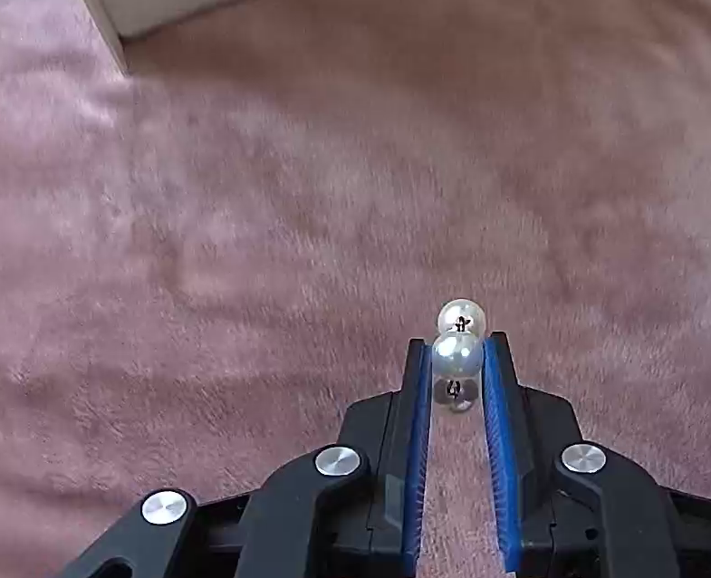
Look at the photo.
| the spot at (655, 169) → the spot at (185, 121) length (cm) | 20.1 |
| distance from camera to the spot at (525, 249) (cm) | 20.4 |
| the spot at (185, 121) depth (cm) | 21.5 |
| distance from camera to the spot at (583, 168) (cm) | 21.0 |
